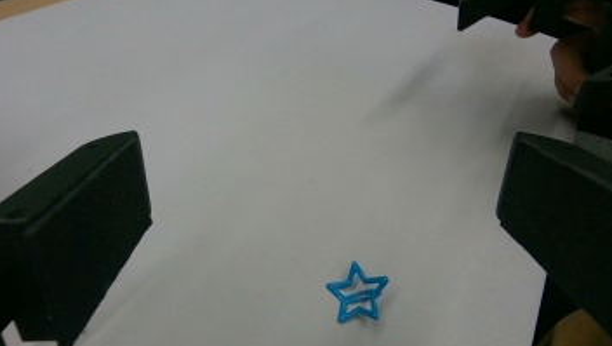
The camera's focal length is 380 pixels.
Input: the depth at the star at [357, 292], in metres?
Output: 0.199 metres
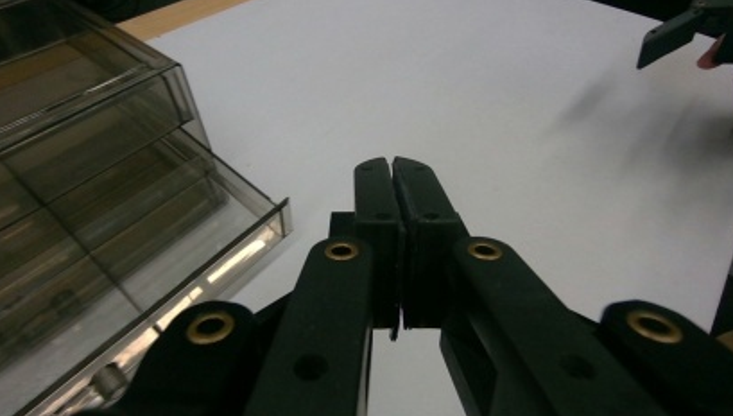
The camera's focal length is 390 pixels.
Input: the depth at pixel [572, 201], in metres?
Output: 0.277 metres
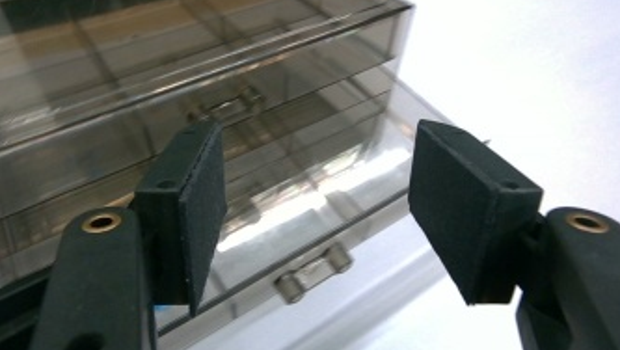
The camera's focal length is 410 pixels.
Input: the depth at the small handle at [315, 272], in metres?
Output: 0.173 metres
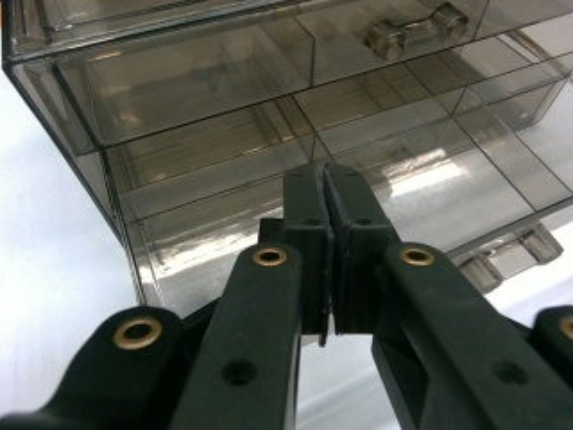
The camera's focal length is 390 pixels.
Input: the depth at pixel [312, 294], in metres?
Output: 0.087 metres
